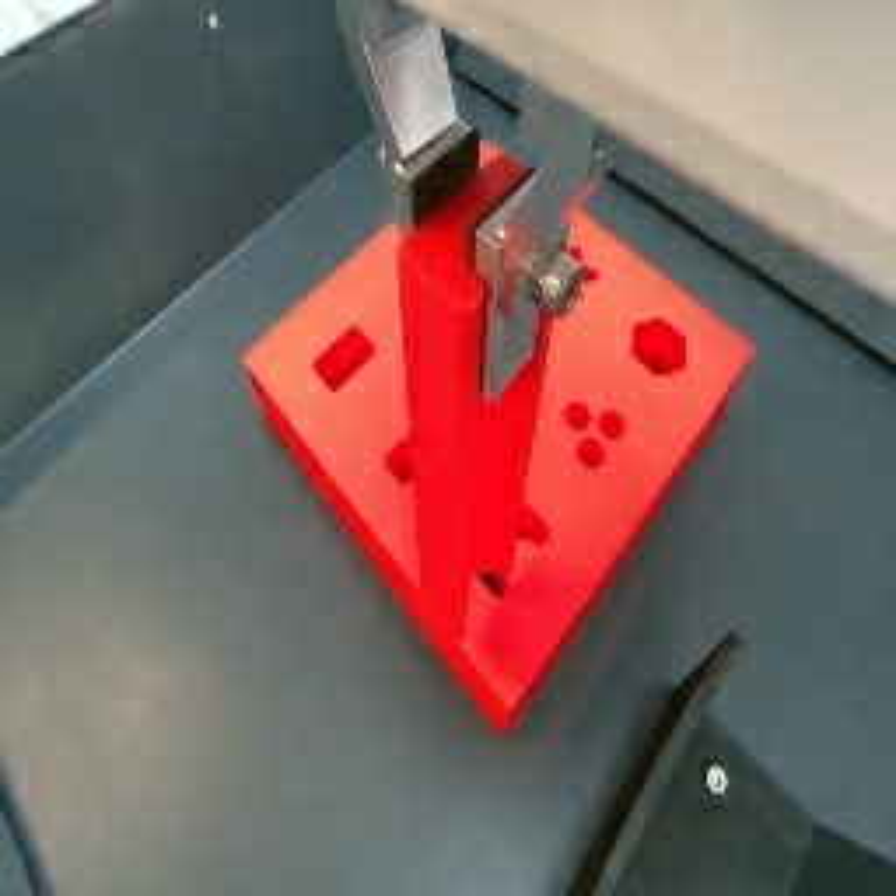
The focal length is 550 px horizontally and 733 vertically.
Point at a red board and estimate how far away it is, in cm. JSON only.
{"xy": [638, 372], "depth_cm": 32.9}
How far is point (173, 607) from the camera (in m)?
0.33
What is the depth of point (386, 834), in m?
0.28
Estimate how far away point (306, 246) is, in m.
0.45
